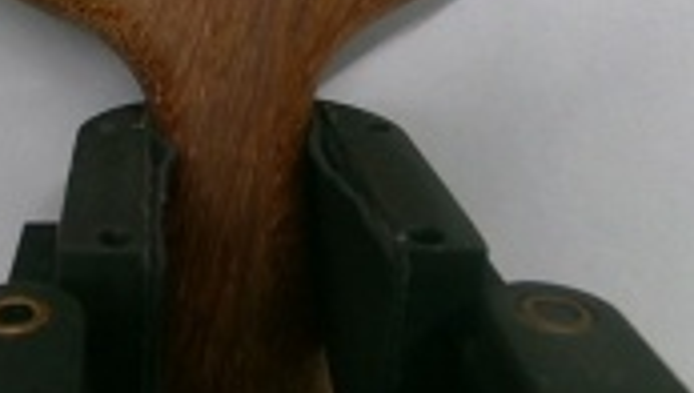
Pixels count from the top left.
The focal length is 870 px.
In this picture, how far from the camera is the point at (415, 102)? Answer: 118 millimetres or so.
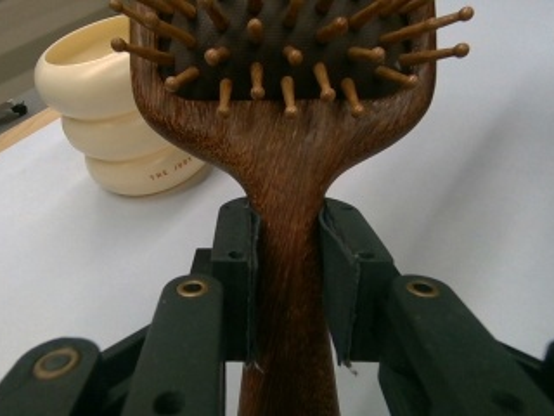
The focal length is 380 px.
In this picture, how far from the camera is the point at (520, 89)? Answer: 296 millimetres or so.
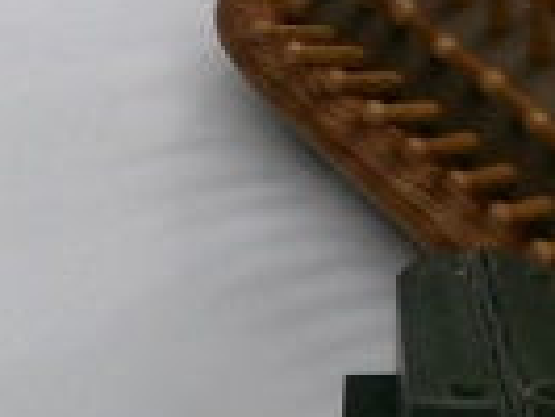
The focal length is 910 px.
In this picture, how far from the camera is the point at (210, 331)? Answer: 138 millimetres or so.
